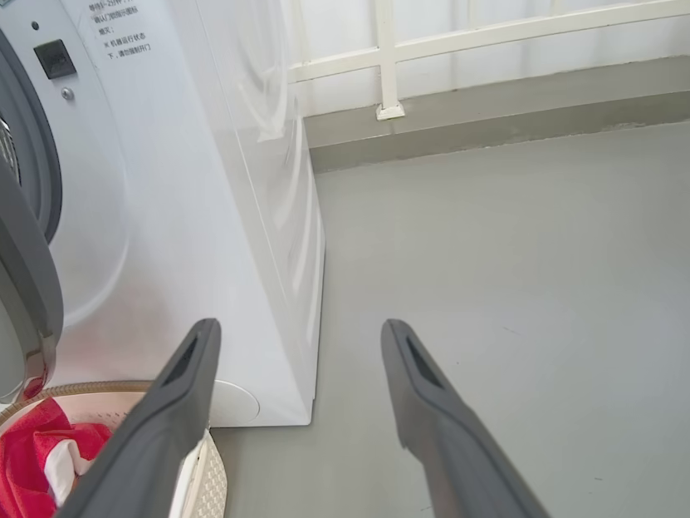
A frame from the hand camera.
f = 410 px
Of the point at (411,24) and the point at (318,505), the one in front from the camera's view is the point at (318,505).
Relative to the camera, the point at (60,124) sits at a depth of 29.1cm.
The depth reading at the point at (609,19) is 110.4cm.
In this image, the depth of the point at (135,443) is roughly 6.4cm.
